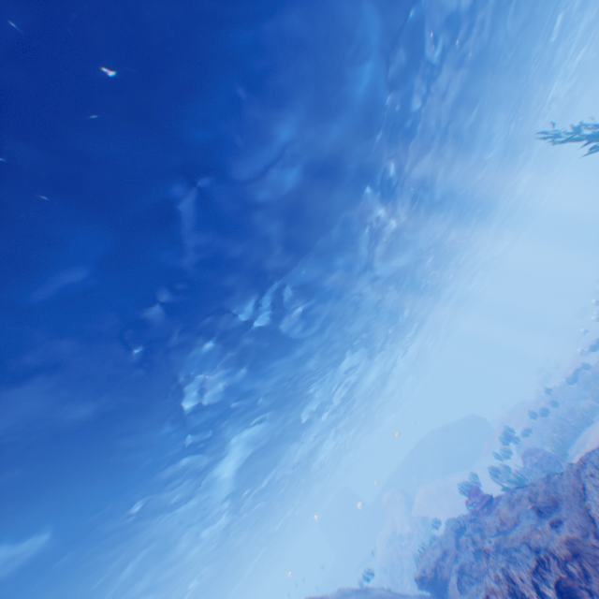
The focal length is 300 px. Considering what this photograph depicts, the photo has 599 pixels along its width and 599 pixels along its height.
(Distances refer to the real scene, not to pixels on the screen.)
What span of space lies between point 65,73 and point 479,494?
1536cm

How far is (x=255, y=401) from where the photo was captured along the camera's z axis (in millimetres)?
15508

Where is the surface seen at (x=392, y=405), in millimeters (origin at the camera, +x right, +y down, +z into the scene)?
(16072, 18333, 51688)

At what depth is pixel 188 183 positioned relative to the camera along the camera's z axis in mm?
7312

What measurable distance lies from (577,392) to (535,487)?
787 inches

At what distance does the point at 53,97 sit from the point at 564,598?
11.7 metres

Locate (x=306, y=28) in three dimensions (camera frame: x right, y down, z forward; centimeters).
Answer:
(17, -668, 738)

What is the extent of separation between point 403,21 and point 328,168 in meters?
4.84

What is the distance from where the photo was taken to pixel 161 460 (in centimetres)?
1241

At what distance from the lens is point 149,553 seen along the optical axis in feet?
52.5

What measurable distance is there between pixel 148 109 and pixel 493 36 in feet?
53.1

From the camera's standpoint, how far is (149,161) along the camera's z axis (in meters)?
6.47

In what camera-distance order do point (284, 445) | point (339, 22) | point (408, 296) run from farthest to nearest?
point (408, 296) → point (284, 445) → point (339, 22)

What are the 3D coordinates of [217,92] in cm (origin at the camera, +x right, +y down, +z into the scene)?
(-184, -465, 671)

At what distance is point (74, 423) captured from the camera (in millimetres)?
8547

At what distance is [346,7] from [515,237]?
55.7m

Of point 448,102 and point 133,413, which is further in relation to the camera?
point 448,102

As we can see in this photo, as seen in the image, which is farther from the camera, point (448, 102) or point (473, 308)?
point (473, 308)

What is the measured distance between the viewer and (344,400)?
91.3ft

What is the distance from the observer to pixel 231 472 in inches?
712

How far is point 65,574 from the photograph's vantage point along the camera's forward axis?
1182 cm

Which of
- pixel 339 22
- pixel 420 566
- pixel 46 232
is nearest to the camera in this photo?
pixel 46 232

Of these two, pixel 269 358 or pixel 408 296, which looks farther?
pixel 408 296
